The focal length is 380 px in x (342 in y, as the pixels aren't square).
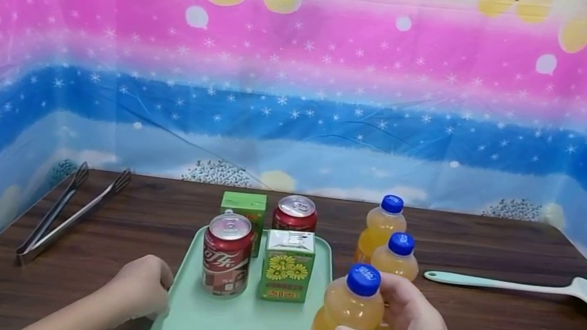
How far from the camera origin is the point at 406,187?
0.797 meters

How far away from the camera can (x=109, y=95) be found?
702 mm

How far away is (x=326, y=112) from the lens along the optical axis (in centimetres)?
72.8

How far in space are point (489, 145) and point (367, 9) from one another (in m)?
0.379

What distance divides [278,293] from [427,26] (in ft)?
1.817

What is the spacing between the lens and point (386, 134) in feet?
2.451

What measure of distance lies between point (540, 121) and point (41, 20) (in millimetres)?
926

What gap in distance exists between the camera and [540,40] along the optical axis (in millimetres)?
641

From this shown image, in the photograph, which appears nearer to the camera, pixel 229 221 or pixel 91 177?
pixel 229 221

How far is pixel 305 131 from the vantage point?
29.43 inches

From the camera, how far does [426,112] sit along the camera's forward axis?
28.42 inches

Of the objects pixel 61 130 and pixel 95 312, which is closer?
pixel 95 312

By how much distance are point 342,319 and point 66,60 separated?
2.207ft

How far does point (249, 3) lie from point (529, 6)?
0.491 m

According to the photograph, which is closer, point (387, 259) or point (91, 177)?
point (387, 259)

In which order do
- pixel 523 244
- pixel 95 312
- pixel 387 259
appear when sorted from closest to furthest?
pixel 95 312
pixel 387 259
pixel 523 244

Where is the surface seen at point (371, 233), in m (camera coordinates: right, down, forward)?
(0.114, 0.109, 0.560)

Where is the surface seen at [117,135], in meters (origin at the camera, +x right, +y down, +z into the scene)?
(-0.340, -0.066, 0.743)

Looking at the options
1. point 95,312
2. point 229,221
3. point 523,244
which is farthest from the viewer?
point 523,244

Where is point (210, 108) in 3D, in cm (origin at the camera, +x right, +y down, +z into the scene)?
(-15.8, -12.0, 71.7)

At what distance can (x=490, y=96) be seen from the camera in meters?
0.700

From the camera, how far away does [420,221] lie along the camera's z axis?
786 mm

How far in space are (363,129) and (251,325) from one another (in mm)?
427
